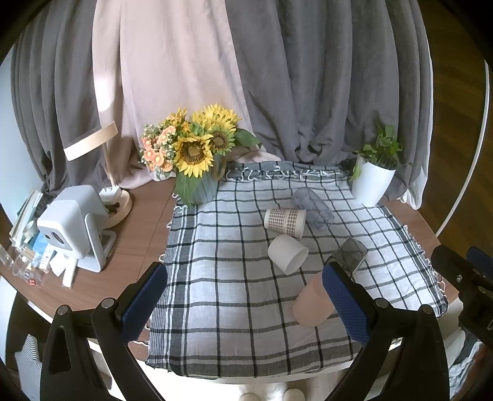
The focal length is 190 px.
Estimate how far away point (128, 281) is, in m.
0.358
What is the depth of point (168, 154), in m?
0.363
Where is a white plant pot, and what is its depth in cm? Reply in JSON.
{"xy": [368, 188], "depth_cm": 50.6}
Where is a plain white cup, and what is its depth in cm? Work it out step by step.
Pixel: (286, 252)
Endpoints: (277, 266), (296, 240)
Size in the image = sqrt((296 - 277)^2 + (266 - 240)^2) = 32 px
Actual size: about 6.4 cm
Depth = focal length * actual size / size in the image = 190 * 6.4 / 32 = 38.0 cm
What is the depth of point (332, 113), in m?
0.484
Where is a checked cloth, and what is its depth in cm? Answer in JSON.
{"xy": [221, 319], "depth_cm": 30.5}
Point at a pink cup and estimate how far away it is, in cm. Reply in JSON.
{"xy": [312, 307], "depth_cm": 25.0}
